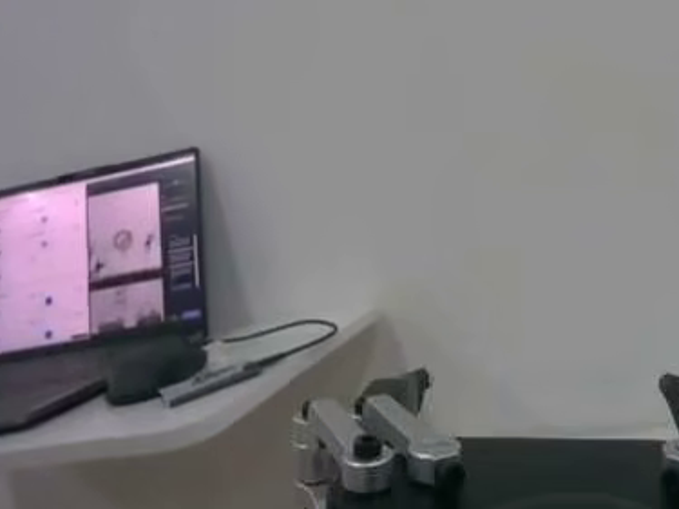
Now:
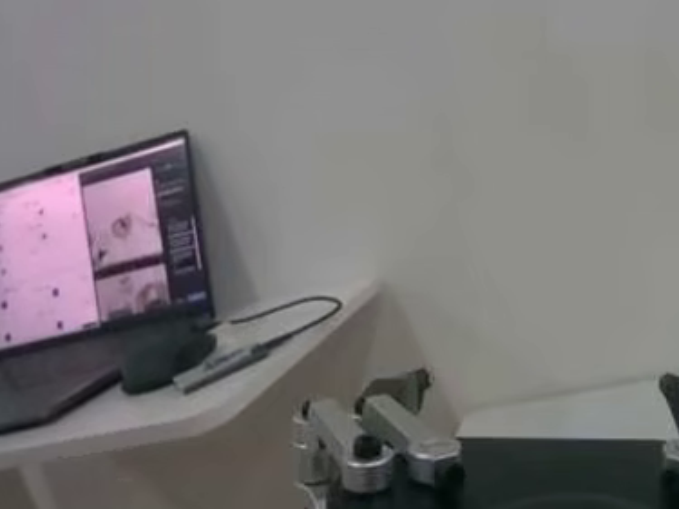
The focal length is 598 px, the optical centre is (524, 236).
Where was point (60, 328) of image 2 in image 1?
[48, 338]
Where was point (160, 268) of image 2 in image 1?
[157, 283]
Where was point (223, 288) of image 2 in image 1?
[219, 307]
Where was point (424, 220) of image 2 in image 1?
[427, 250]
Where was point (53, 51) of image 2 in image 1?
[75, 63]
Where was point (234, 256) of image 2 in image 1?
[232, 275]
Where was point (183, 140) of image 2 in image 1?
[193, 157]
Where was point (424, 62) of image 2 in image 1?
[438, 95]
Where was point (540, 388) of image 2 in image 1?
[533, 429]
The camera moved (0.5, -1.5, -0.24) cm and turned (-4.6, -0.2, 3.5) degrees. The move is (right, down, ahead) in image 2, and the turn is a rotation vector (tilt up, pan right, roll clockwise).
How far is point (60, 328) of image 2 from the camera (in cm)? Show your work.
Same point in image 1: (48, 338)
Lens distortion: too large to triangulate
Depth ~ 79.7 cm
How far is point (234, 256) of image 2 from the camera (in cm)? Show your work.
Same point in image 1: (232, 275)
Lens distortion: small
Without the rotation = (232, 275) rotated by (4.6, 0.2, -3.5) degrees = (237, 245)
Shift in y = 245 - 256 = -11 px
Pixels from centre = 245 - 236 = 9 px
Depth = (focal length * move down - pixels from centre * move ahead) / shift = (598 * (-1.5) - 9 * (-0.24)) / (-11) = (-897 - (-2.16)) / (-11) = -894.84 / (-11) = 81.3 cm
